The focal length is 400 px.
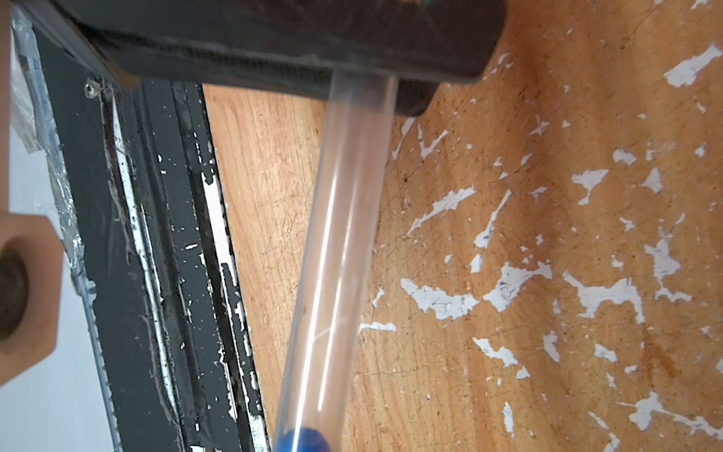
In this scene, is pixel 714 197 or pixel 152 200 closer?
pixel 714 197

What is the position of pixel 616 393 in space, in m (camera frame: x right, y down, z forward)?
(0.119, 0.075, 0.203)

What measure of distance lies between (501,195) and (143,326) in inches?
9.11

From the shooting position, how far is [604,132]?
20.3 cm

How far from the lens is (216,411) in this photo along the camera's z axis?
244mm

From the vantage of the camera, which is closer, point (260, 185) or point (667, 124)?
point (667, 124)

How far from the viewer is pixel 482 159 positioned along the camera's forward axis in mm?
212

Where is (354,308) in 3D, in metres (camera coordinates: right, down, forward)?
(-0.002, 0.017, 0.089)

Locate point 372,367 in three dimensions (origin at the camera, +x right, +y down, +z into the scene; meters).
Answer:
(0.005, 0.075, 0.223)

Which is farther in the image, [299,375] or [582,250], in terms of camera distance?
[582,250]

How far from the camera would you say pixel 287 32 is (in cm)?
7.8

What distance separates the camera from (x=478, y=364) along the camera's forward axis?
0.700 feet

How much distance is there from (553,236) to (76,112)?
29.7cm

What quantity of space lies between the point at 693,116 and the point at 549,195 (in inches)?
2.36

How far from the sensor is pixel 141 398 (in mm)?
252

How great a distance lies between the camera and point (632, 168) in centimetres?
20.2

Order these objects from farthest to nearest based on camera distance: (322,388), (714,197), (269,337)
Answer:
(269,337) → (714,197) → (322,388)

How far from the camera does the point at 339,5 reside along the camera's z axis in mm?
81

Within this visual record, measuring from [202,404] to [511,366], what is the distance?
18.9cm

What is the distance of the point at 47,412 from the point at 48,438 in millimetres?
20

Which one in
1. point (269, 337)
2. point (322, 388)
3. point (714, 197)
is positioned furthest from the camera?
point (269, 337)

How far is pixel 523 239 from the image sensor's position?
209 millimetres

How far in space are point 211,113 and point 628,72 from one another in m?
0.208
